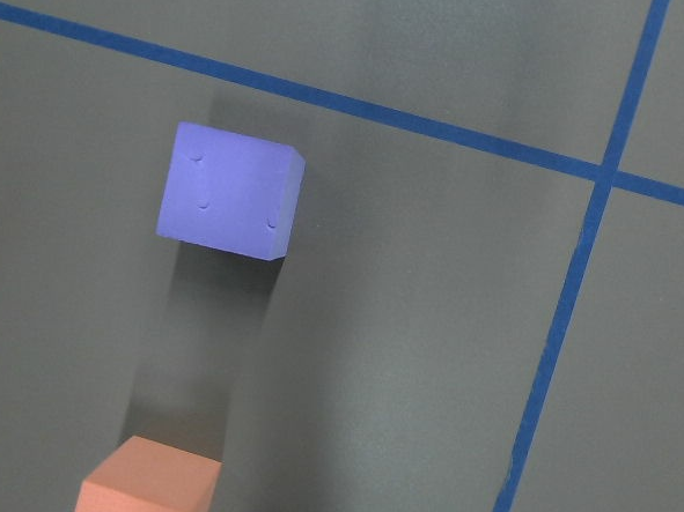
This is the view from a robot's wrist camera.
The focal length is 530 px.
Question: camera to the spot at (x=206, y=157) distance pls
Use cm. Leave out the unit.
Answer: 27.3

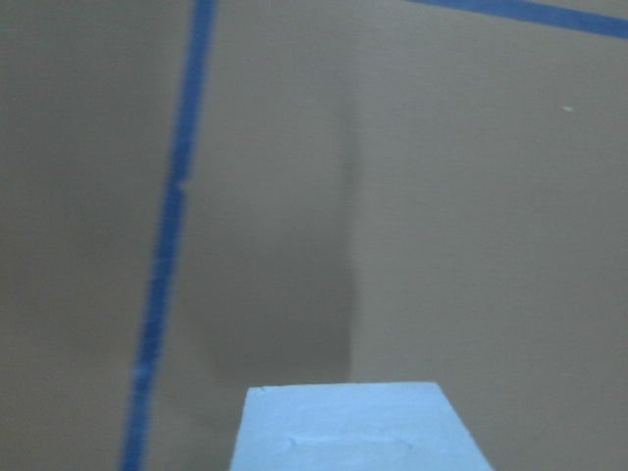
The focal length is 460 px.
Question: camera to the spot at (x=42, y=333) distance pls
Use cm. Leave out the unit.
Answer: 21.1

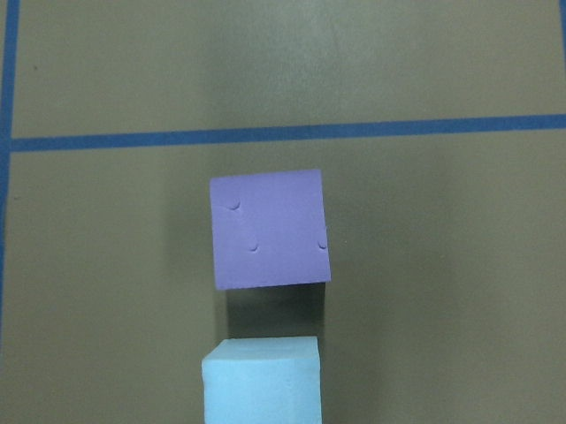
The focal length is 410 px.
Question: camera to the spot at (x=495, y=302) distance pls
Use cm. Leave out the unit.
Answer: 26.4

